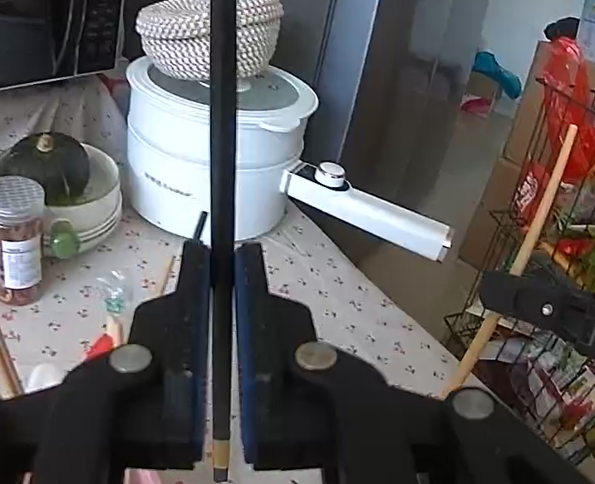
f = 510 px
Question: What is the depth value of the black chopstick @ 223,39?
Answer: 10.0 cm

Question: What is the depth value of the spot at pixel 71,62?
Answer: 62.9 cm

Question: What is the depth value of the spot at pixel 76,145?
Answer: 53.4 cm

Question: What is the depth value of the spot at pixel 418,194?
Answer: 138.6 cm

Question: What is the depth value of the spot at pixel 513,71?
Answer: 254.1 cm

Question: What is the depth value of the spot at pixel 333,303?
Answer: 58.9 cm

